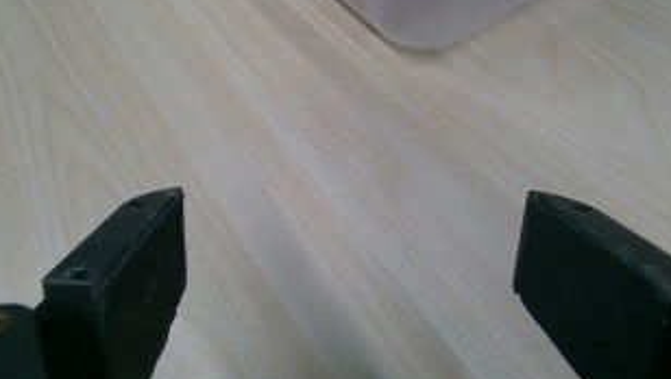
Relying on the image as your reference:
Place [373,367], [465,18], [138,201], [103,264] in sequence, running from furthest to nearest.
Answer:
[465,18], [373,367], [138,201], [103,264]

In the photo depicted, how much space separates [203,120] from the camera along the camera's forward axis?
184mm

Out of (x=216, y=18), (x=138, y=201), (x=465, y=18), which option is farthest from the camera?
(x=216, y=18)

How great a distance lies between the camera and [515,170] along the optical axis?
0.537 feet

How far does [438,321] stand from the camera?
0.14m

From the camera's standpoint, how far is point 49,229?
6.40 inches

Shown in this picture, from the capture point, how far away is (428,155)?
0.17 m

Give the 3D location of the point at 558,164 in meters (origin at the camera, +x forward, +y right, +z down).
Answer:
(0.164, 0.075, -0.009)

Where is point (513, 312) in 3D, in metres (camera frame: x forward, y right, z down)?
(0.140, 0.051, 0.035)

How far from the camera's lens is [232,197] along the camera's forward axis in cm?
16.5

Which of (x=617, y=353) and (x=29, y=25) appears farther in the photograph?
(x=29, y=25)

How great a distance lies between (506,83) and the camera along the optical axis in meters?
0.18

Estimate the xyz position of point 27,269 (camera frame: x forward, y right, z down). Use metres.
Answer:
(0.155, -0.105, 0.027)

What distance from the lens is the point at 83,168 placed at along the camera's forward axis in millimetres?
176

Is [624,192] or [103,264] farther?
[624,192]

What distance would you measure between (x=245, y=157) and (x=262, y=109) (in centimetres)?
2.3

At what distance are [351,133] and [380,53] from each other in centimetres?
4.3

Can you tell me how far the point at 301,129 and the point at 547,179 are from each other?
3.42 inches

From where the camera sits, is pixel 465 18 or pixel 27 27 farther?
pixel 27 27

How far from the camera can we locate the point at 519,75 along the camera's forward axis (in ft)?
0.61

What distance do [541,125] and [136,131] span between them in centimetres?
15.3

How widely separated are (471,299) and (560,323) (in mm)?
57
